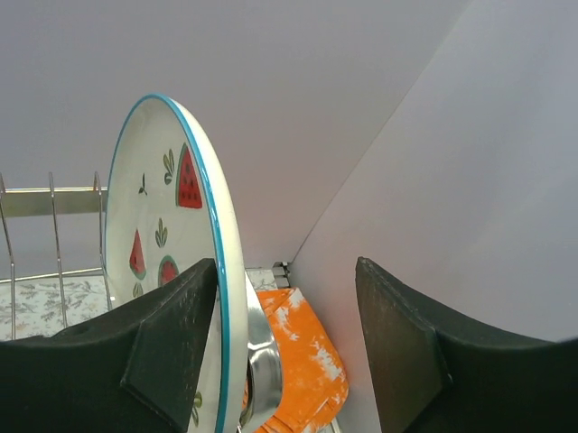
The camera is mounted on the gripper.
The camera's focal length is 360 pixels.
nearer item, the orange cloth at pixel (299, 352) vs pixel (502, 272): Pixel (502, 272)
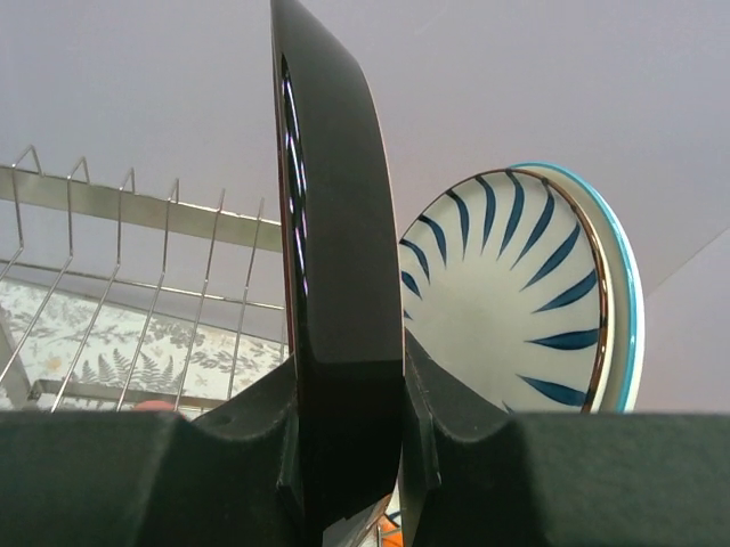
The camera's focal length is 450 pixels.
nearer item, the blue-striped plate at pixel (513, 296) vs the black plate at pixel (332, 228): The black plate
